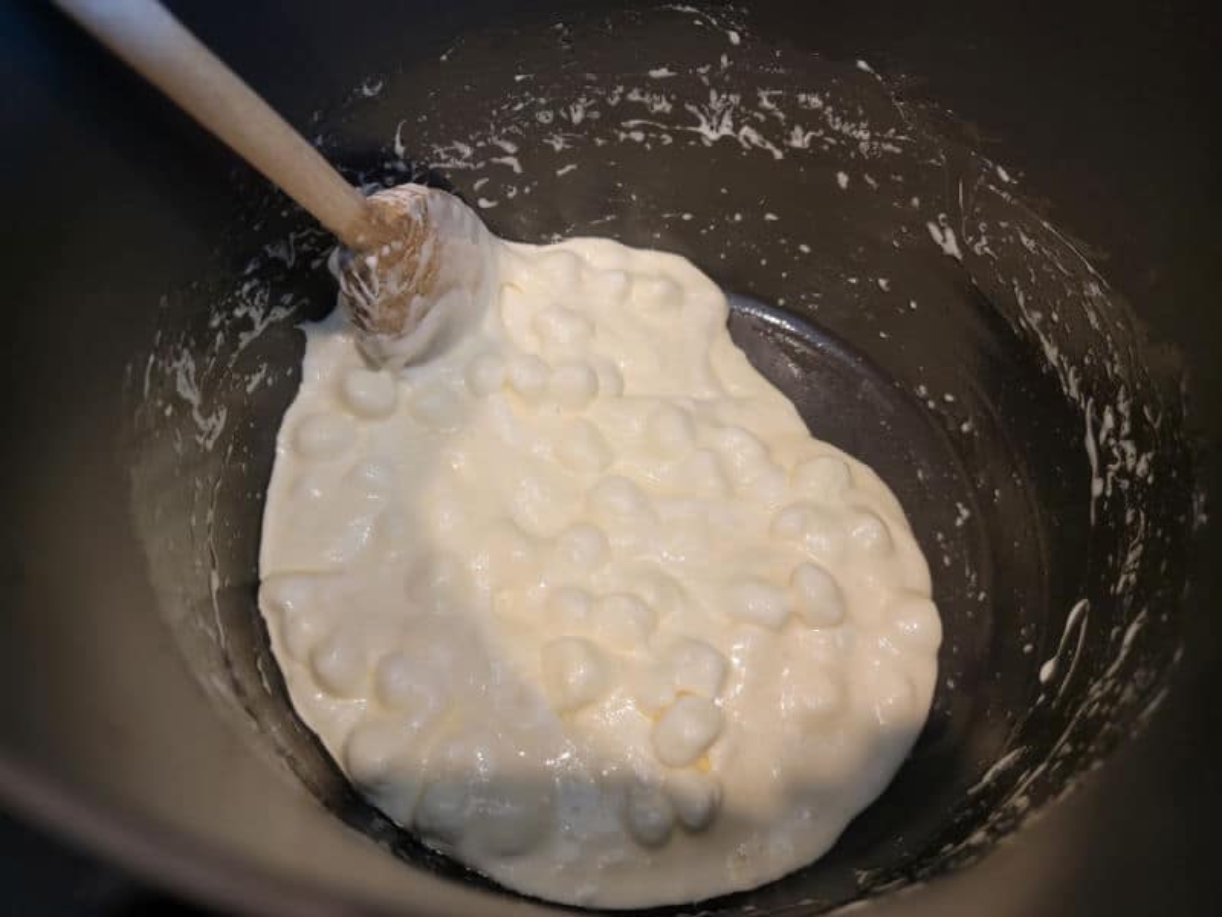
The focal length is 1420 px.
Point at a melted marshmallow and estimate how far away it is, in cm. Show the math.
Pixel: (590, 586)
Opposite edges: (309, 329), (846, 818)
Size in pixels = √((846 − 309)² + (818 − 329)²) = 726 px
Physical size ≈ 16.7 cm
Depth = focal length × physical size ÷ size in pixels = 1420 × 16.7 ÷ 726 = 32.7 cm
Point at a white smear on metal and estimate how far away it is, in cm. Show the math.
Pixel: (1065, 641)
Opposite edges: (1045, 683), (1086, 599)
Size in pixels = √((1086 − 1045)² + (683 − 599)²) = 93 px
Physical size ≈ 2.1 cm
Depth = focal length × physical size ÷ size in pixels = 1420 × 2.1 ÷ 93 = 32.1 cm
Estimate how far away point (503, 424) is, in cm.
34.7
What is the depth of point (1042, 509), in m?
0.349
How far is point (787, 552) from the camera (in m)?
0.340
